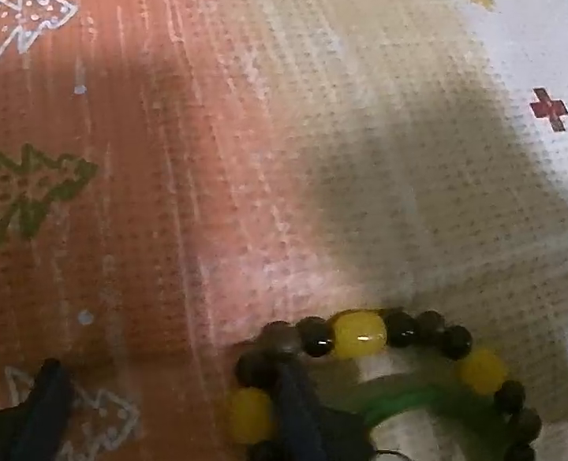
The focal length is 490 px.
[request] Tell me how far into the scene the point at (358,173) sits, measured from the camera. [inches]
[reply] ~5.5 inches
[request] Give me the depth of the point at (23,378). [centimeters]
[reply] ~9.7 centimeters
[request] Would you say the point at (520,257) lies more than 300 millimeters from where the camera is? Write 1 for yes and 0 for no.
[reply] 0
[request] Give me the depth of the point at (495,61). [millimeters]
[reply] ~173 millimeters
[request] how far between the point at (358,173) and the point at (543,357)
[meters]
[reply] ~0.082 meters
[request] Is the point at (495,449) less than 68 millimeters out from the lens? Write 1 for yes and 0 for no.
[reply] 0
